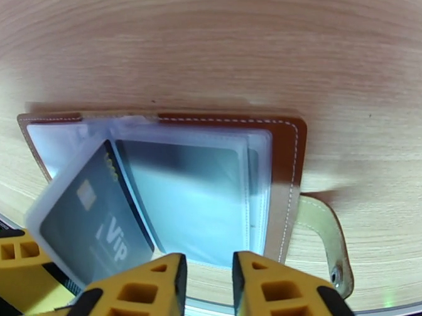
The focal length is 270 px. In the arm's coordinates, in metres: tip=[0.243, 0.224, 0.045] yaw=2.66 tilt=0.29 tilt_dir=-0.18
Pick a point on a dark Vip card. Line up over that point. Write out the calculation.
Dark Vip card: at (96, 217)
Spot straight below the gripper: (229, 204)
Offset right in the image ≈ -0.055 m
Offset up in the image ≈ 0.001 m
Image right, in the arm's axes = (cos(yaw), sin(yaw)) = (cos(2.66), sin(2.66)) = (-0.886, 0.463)
Image up, in the arm's axes = (-sin(yaw), cos(yaw)) = (-0.463, -0.886)
Move = offset right * image right + offset up * image up = -0.055 * (-0.886, 0.463) + 0.001 * (-0.463, -0.886) = (0.048, -0.026) m
Target = tip + move = (0.243, 0.224) + (0.048, -0.026) = (0.291, 0.198) m
Distance to move = sqrt(0.048^2 + (-0.026)^2) = 0.055 m
Lined up before the move (within 0.02 m)? 0.055 >= 0.02, so no
